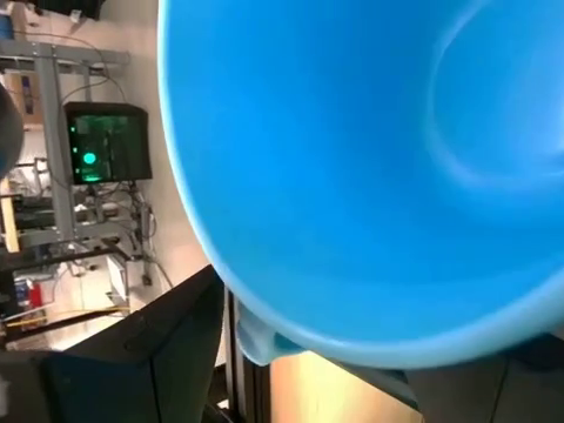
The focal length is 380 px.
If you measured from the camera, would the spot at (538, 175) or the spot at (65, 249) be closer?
The spot at (538, 175) is closer to the camera.
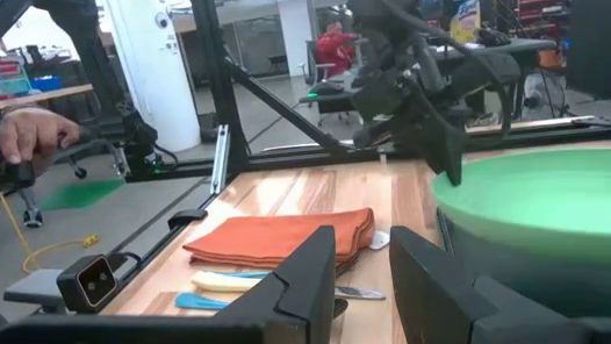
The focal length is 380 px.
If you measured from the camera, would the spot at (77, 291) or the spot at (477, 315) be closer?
The spot at (477, 315) is closer to the camera.
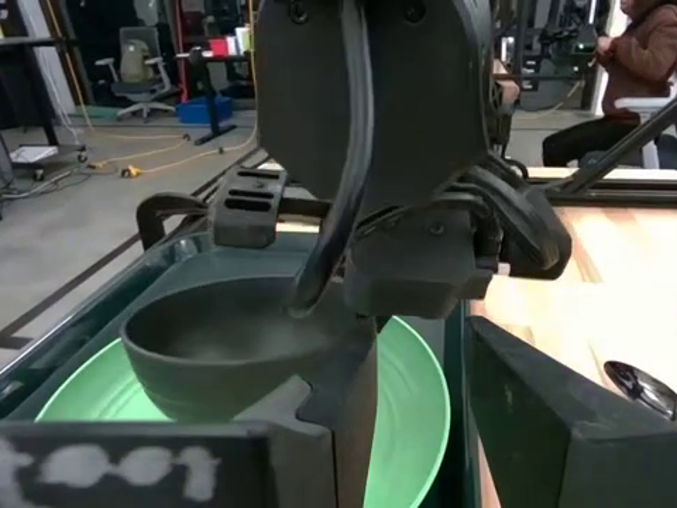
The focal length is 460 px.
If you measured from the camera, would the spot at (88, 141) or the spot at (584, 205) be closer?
The spot at (584, 205) is closer to the camera.
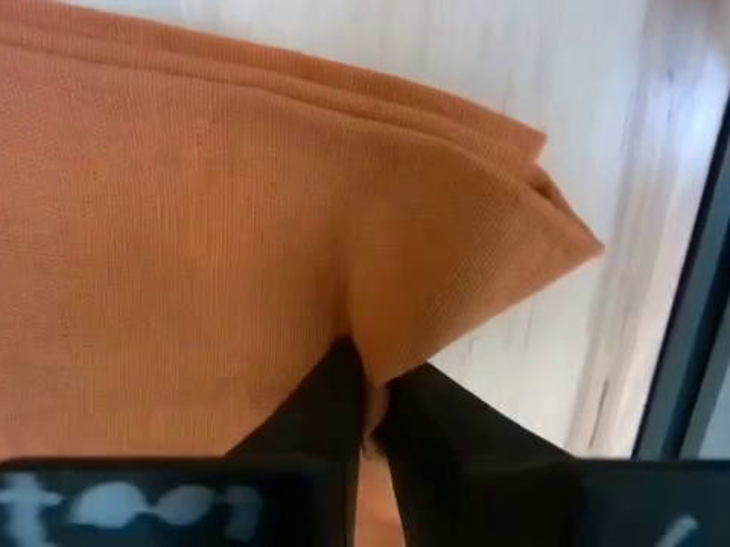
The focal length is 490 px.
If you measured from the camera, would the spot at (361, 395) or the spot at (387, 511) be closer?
The spot at (361, 395) is closer to the camera.
